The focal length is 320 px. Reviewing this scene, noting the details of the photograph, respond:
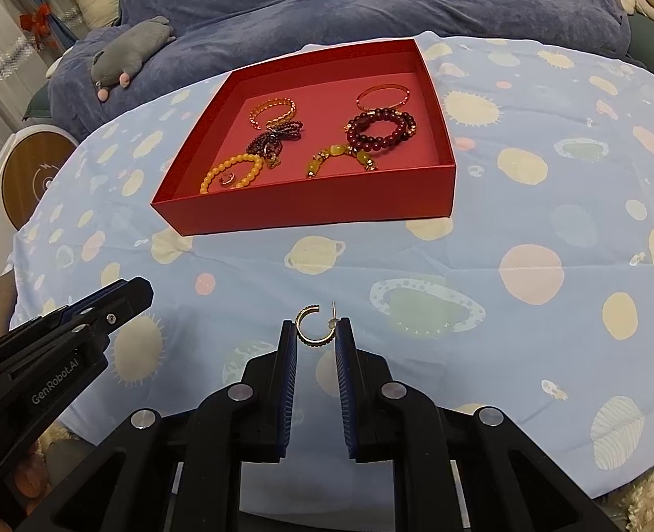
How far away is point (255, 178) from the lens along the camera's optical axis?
0.958 feet

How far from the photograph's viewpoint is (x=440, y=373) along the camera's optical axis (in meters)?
0.168

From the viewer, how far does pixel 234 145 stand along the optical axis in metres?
0.333

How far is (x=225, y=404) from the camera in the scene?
71mm

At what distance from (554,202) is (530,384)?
14.3cm

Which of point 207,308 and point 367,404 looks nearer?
point 367,404

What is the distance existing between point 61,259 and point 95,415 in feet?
0.825

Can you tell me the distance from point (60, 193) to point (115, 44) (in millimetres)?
844

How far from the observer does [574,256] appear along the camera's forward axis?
0.175m

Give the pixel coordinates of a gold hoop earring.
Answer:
(314, 326)

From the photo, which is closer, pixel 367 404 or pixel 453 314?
pixel 367 404

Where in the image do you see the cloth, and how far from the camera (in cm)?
(546,226), 19.2 cm

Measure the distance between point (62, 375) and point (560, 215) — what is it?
0.302m

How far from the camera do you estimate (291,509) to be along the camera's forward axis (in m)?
0.145

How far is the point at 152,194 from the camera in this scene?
1.084 feet

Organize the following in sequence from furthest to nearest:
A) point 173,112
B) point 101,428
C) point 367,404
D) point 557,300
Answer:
point 173,112 > point 101,428 > point 557,300 > point 367,404

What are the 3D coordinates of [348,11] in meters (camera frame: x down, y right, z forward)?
(-0.718, 0.067, 0.688)

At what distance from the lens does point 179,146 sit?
1.226ft

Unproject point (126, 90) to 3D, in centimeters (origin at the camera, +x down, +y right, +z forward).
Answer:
(-64.1, -73.8, 86.7)
